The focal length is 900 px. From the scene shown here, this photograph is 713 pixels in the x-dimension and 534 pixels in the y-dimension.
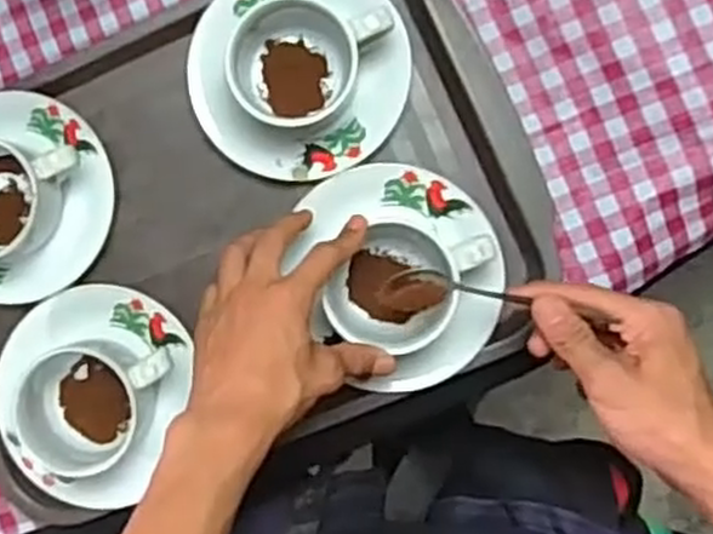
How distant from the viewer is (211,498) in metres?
0.427

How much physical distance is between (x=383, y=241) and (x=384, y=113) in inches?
3.34

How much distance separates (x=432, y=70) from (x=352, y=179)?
91 mm

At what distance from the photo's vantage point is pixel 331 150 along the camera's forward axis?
1.960 ft

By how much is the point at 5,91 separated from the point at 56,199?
88 mm

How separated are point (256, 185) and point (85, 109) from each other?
5.59 inches

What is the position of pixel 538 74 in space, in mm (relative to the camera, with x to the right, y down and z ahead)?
(118, -128, 603)

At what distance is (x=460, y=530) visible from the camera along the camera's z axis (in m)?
0.484

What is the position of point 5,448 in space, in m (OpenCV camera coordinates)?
(-0.243, 0.126, 0.608)

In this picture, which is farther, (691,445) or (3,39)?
(3,39)

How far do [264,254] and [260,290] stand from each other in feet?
0.111

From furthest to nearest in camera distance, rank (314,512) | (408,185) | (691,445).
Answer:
(408,185), (314,512), (691,445)

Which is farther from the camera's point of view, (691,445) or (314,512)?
(314,512)

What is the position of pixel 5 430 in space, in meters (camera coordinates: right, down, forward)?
(-0.244, 0.114, 0.607)

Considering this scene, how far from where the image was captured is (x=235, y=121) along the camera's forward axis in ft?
1.970

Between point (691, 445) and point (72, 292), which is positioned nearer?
point (691, 445)

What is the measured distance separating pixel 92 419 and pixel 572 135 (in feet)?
1.227

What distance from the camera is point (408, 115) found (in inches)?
24.09

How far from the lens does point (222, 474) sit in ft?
1.428

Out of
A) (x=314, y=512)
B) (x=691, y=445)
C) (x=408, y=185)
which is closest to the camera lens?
(x=691, y=445)

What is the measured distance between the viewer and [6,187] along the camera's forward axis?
0.602 metres

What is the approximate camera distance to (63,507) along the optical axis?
0.613 metres

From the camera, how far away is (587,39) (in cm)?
58.6
